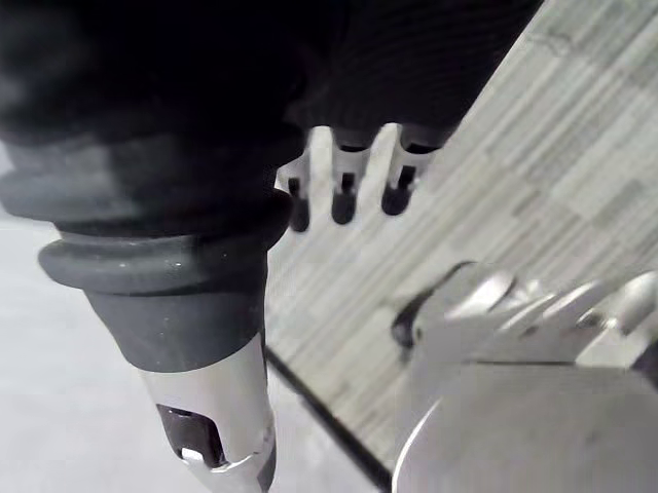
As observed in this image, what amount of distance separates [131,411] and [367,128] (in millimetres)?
431

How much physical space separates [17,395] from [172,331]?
1.280ft

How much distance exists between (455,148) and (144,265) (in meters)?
0.624

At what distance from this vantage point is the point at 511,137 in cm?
54.4

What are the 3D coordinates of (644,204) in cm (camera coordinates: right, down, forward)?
(49.5, -8.3, 47.3)

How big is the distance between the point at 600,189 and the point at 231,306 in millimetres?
642

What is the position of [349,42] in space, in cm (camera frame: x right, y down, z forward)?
(0.5, -4.2, 6.0)

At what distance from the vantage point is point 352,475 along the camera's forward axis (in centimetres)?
52.7

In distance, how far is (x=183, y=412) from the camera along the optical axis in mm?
75

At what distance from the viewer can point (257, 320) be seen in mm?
75

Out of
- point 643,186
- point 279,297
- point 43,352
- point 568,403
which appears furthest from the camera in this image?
point 279,297

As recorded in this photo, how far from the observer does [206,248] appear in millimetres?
56

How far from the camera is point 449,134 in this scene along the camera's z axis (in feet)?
0.358

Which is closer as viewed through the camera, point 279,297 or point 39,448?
point 39,448

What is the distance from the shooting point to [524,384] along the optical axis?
147 millimetres

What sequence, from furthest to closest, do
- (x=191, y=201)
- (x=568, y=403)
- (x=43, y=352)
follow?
(x=43, y=352)
(x=568, y=403)
(x=191, y=201)

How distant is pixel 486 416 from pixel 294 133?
150 mm

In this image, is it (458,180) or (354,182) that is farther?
(458,180)

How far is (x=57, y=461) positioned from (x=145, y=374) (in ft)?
1.114

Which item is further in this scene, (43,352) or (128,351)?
(43,352)

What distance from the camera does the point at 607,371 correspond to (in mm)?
138

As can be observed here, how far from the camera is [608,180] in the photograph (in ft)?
1.613

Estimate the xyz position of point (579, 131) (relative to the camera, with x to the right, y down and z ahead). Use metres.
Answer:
(0.422, -0.208, 0.509)
